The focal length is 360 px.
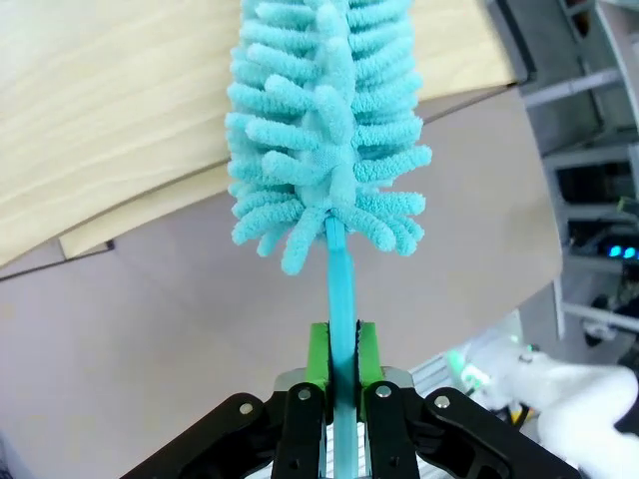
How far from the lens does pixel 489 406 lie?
30.60 inches

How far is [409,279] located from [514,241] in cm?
24.8

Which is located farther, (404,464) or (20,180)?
(20,180)

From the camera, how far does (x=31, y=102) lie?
0.14m

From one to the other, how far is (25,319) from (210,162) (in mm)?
515

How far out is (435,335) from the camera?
60.8cm

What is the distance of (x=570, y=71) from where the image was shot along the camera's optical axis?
6.181ft

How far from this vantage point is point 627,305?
177.0 centimetres

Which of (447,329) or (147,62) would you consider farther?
(447,329)

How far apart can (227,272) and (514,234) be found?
0.54 meters

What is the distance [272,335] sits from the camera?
0.54 metres

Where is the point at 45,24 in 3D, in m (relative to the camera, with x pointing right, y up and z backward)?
(-0.160, 0.129, -0.137)

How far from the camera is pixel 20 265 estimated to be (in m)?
0.42

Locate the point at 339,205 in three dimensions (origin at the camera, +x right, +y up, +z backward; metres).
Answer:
(0.007, 0.015, -0.132)

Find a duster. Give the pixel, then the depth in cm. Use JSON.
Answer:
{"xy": [324, 129], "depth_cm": 12.2}

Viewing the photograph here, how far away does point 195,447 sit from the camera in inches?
3.20

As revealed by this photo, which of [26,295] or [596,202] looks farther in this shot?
[596,202]

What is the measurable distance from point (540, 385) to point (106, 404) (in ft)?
2.59
